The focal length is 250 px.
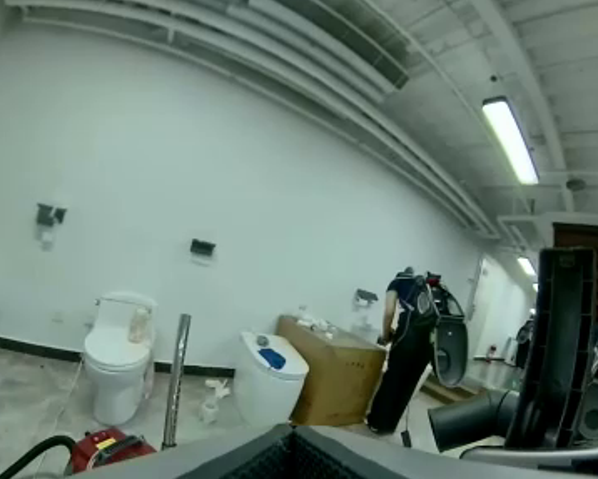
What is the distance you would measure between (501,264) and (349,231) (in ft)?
13.599

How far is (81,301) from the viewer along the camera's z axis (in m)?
1.403

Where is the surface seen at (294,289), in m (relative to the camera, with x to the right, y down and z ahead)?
(-0.036, 0.439, 2.203)

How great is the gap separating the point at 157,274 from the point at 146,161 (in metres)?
0.822

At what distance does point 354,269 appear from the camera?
2532 mm

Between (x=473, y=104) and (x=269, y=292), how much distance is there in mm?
2315

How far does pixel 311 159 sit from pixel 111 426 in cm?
243.5

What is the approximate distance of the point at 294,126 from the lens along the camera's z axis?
2231 millimetres

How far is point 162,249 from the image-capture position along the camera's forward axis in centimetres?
170.4

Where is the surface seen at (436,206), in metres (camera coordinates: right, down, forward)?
(1.826, -0.503, 3.237)

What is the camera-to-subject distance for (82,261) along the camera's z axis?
143.1cm

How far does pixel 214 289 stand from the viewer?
187.3cm

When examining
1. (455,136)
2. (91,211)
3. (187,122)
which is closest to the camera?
(91,211)

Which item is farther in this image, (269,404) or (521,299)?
(521,299)

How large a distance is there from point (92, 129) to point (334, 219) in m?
2.085

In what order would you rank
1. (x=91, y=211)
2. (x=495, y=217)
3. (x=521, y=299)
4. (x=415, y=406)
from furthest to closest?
(x=521, y=299) > (x=495, y=217) > (x=415, y=406) > (x=91, y=211)

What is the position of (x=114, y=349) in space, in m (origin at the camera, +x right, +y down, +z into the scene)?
(-0.897, 0.488, 0.965)

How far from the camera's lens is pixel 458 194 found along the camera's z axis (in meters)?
2.842

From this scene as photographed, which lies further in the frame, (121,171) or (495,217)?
(495,217)

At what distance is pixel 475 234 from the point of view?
368.1cm

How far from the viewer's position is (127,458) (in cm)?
41.4

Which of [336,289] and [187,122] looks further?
[336,289]

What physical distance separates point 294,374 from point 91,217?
5.605ft
